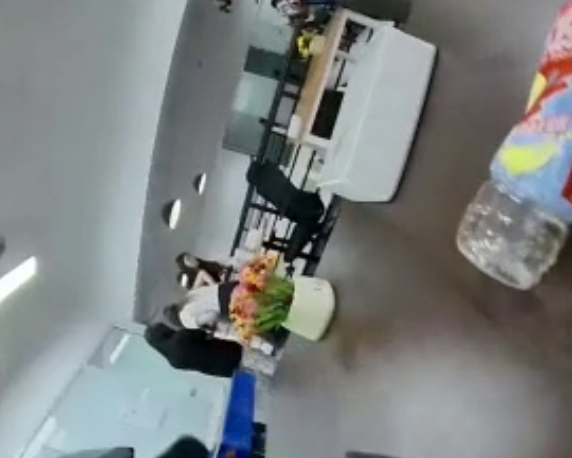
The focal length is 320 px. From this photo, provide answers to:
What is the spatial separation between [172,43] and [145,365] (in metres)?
3.810

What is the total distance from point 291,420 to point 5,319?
3821mm

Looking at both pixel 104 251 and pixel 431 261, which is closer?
pixel 431 261

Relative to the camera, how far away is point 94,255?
3825 mm

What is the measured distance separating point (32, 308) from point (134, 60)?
3.246 metres

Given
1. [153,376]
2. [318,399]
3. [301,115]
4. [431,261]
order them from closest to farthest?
[431,261], [318,399], [301,115], [153,376]

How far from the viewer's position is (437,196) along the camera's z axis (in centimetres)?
37.6

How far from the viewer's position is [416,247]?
38.7 centimetres

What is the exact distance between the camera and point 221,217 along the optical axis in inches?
251.78

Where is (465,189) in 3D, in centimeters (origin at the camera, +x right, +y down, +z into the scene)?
(18.4, -4.5, 32.5)

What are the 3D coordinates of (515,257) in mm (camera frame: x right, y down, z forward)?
(138, 12, 178)

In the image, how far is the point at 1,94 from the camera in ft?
8.095

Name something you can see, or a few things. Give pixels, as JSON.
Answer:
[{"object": "blue pack", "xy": [227, 444]}, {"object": "plastic bottle", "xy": [560, 136]}]

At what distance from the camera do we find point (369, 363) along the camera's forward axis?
1.258ft

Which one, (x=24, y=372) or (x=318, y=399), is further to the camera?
(x=24, y=372)

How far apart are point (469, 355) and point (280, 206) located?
9.643 ft

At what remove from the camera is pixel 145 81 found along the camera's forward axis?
3373 millimetres

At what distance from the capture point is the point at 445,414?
0.736 feet
